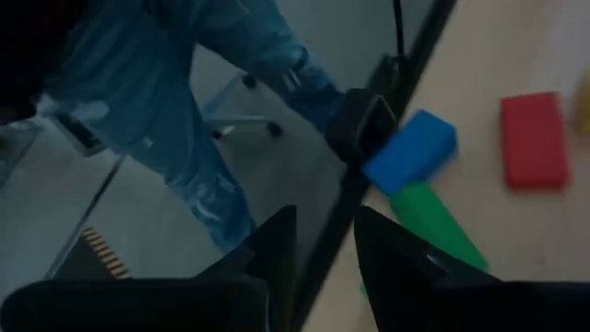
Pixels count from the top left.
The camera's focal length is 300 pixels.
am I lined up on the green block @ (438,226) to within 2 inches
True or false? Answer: false
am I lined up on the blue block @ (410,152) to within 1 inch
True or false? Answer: false
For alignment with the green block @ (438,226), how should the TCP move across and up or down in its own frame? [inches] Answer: Go 2.8 inches right and 1.5 inches down.
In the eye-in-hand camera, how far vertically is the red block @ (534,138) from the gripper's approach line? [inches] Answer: 0.3 inches up.
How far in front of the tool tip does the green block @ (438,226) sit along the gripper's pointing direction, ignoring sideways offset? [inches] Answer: I'd say 2.2 inches.
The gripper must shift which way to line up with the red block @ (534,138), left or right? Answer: Easy: right.
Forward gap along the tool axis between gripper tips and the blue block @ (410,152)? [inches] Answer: Roughly 3.7 inches ahead of the tips.
